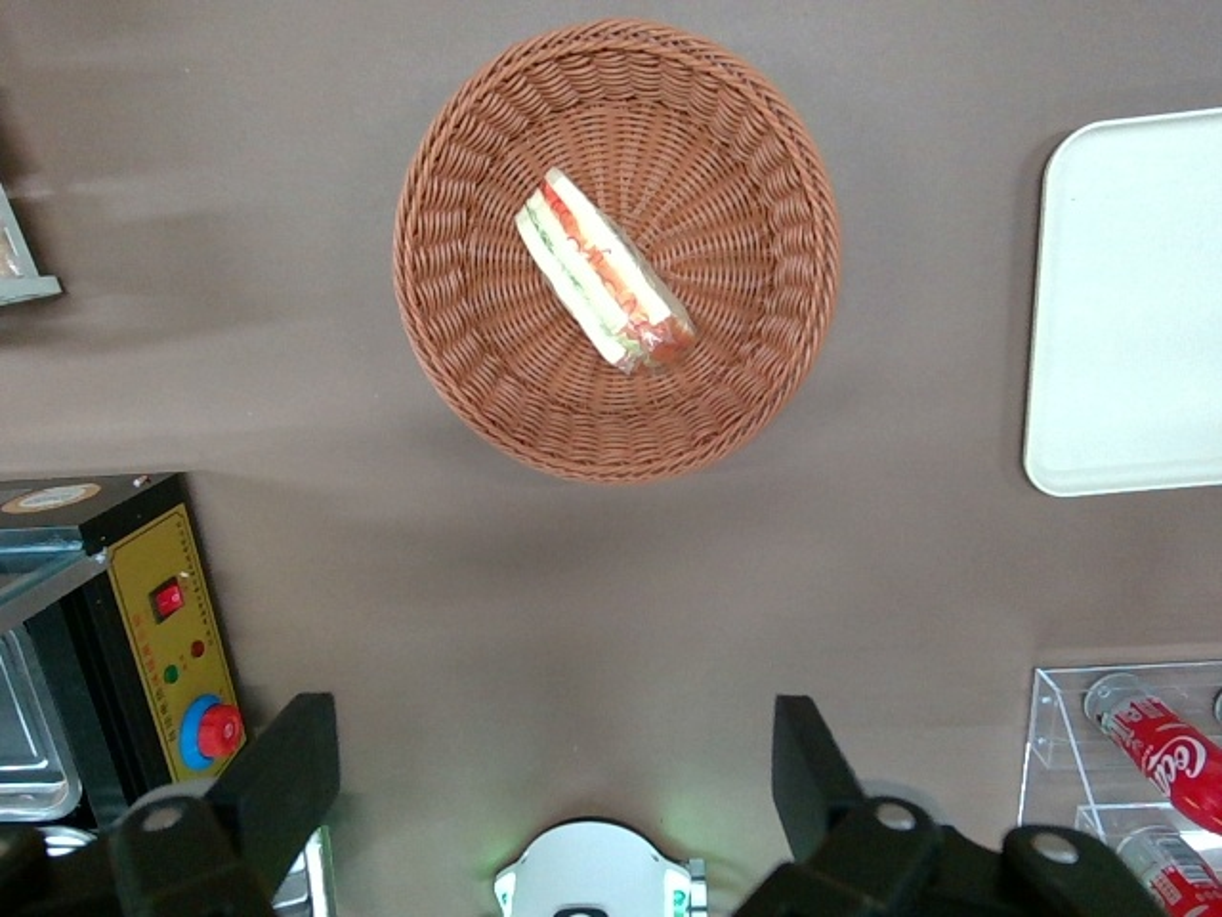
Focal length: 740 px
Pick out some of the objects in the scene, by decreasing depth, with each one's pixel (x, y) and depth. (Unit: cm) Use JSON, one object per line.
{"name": "clear plastic bin", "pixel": [1074, 774], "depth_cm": 65.6}
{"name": "white tray", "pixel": [1125, 388], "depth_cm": 54.9}
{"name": "red soda bottle", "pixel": [1169, 751], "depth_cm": 53.5}
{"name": "brown wicker basket", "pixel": [674, 136], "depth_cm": 49.7}
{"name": "wrapped sandwich", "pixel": [604, 281], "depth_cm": 44.0}

